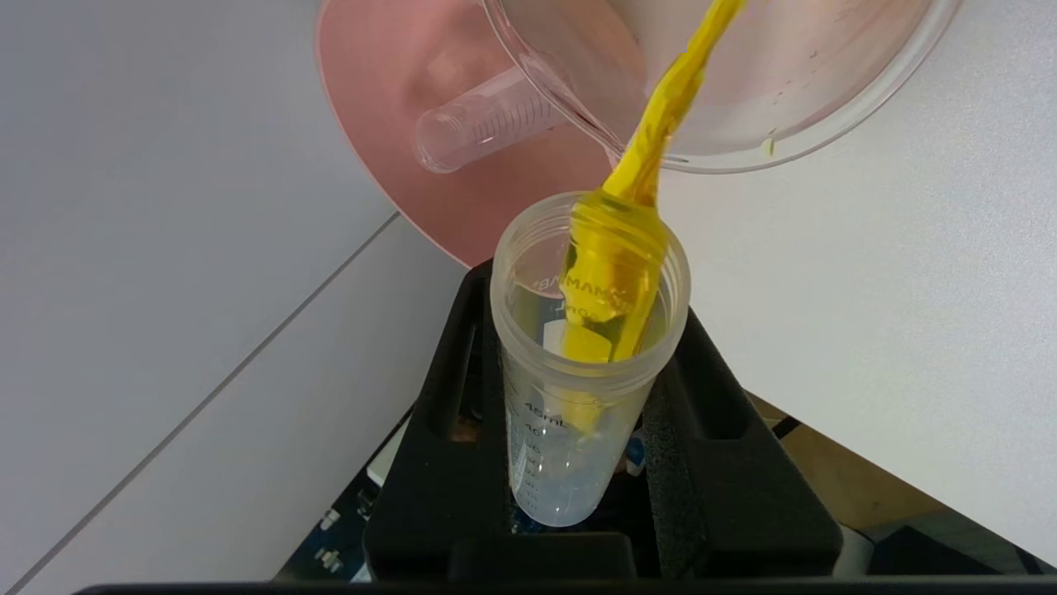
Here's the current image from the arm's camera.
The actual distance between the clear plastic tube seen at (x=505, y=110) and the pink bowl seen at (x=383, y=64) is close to 60 mm.
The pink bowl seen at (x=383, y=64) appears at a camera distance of 239 mm.
